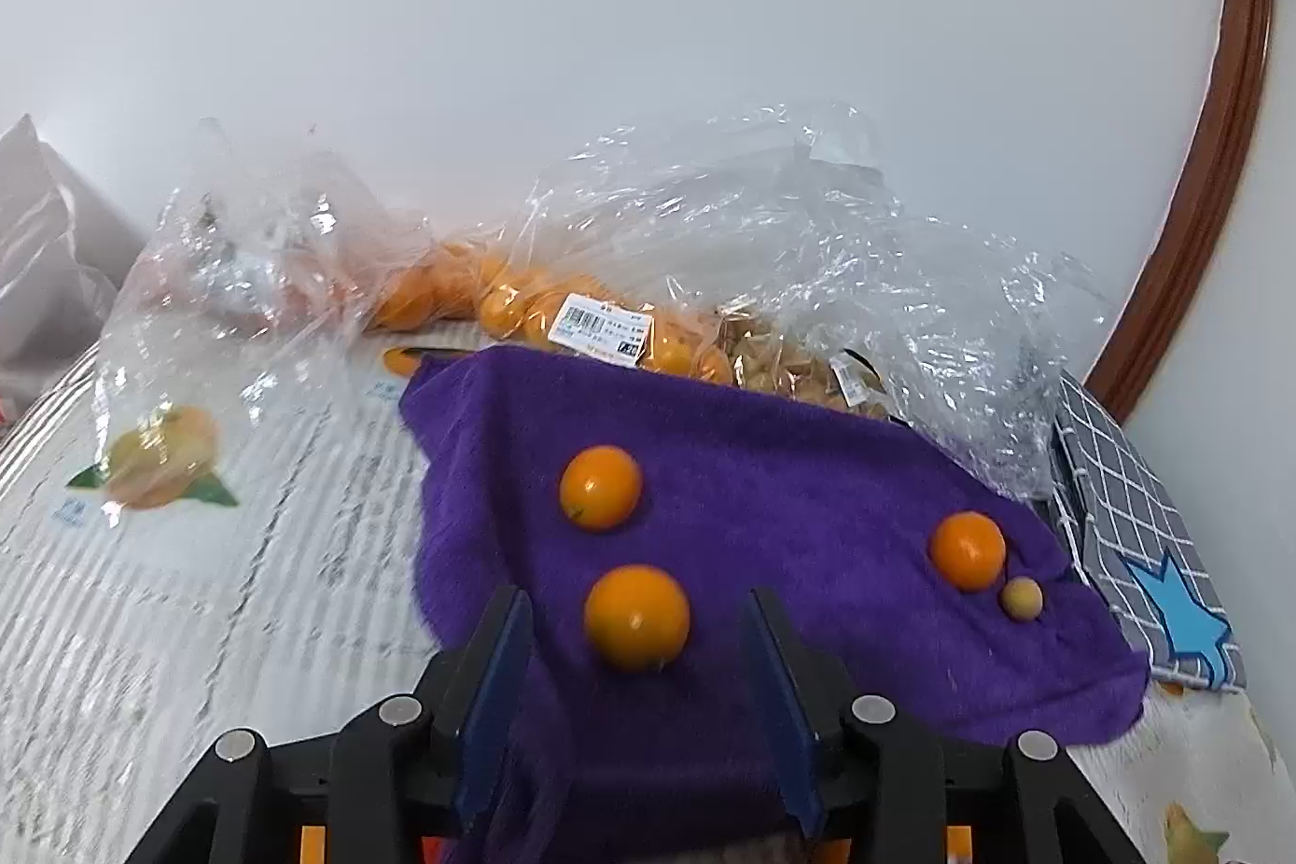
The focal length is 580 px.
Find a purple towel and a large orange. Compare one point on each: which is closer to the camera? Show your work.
Purple towel: at (823, 508), depth ≈ 29.3 cm
Large orange: at (636, 613), depth ≈ 17.1 cm
Comparison: 17.1 < 29.3
Closer to the camera: large orange
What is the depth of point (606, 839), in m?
0.117
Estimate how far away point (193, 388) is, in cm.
20.9
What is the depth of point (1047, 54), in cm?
32.7
